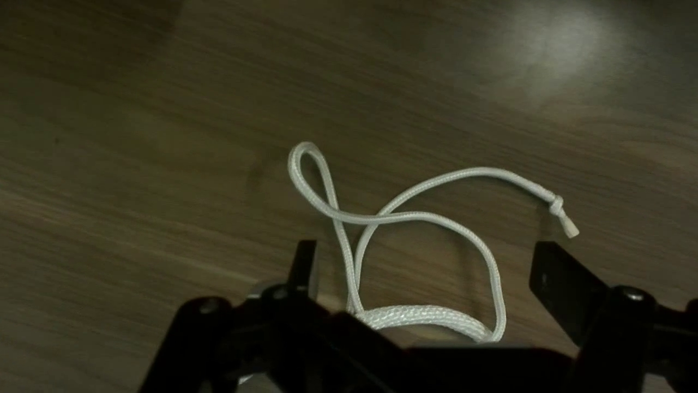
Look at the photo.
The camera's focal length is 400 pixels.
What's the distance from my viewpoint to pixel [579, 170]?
28.0 centimetres
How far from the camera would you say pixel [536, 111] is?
26.8 centimetres
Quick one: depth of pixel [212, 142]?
25.3 centimetres
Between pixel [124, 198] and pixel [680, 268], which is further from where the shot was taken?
pixel [680, 268]
